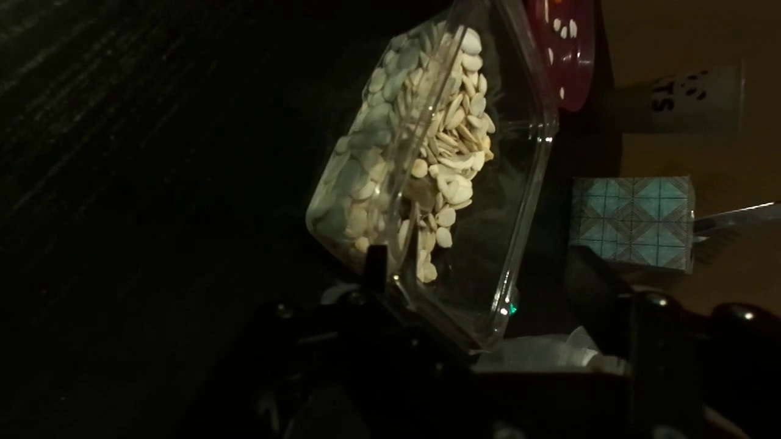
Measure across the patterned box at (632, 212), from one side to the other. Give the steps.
Real span ≈ 10.1 cm
Edge pixels: (630, 263), (634, 178)
Span in pixels = √((634 − 630)² + (263 − 178)²) = 85 px
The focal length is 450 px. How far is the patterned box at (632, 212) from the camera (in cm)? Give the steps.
Depth = focal length × real span / span in pixels = 450 × 10.1 / 85 = 53.5 cm
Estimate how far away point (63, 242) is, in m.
0.14
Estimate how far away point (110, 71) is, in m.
0.15
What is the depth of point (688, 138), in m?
0.77
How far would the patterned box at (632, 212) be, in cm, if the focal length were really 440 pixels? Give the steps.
Depth = focal length × real span / span in pixels = 440 × 10.1 / 85 = 52.3 cm
